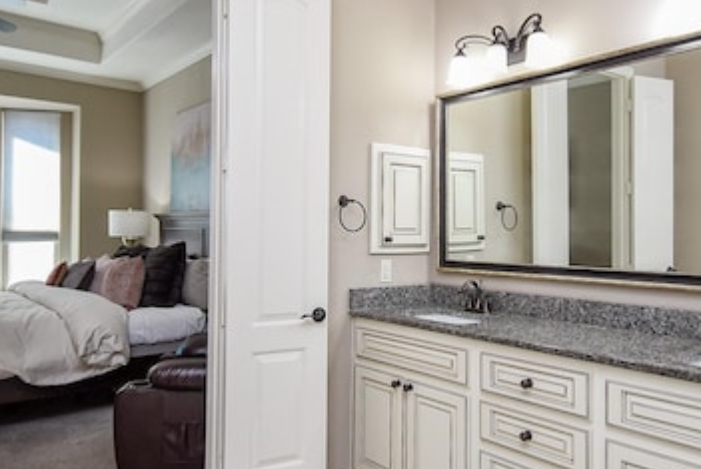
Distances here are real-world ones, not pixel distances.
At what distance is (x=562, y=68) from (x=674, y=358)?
1.34 meters

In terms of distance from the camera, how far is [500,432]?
2.03 meters

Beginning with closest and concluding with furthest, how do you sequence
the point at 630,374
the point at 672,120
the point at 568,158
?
the point at 630,374 < the point at 672,120 < the point at 568,158

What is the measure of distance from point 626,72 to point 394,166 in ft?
3.76

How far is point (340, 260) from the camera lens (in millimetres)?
2762

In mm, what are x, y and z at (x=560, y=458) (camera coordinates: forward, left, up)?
(1812, -684, -726)

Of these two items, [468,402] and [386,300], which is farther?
[386,300]

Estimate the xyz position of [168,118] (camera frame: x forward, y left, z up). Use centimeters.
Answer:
(635, 189, 121)

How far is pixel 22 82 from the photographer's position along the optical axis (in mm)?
6346

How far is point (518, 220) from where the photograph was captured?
266 centimetres

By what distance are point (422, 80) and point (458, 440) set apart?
182 centimetres

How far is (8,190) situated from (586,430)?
661 centimetres

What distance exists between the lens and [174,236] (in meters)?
6.04

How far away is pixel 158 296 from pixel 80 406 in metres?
0.98

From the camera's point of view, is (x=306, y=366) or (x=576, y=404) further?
(x=306, y=366)

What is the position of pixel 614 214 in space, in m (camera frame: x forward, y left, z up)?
(2.25, -1.06, 0.08)

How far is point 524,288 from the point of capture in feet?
8.64

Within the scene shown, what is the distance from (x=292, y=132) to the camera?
2486 millimetres

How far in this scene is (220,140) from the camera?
236 cm

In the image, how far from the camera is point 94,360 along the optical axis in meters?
3.90

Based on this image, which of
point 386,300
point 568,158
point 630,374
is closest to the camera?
point 630,374

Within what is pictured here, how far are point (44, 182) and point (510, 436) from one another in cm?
628

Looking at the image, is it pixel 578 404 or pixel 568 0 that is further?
pixel 568 0
